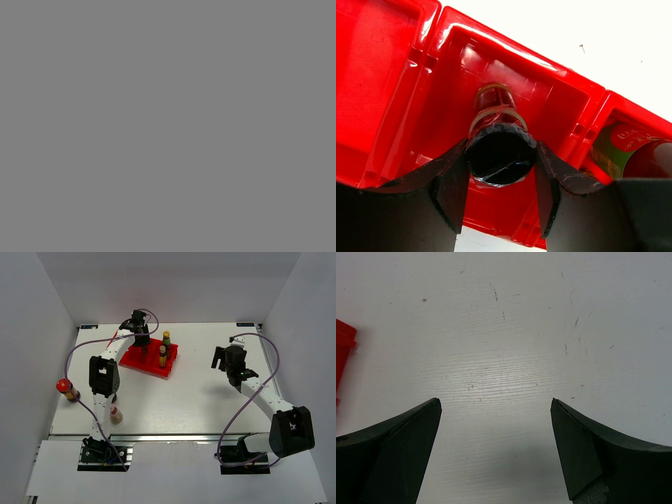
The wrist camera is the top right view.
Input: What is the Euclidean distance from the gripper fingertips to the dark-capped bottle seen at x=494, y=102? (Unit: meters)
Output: 0.040
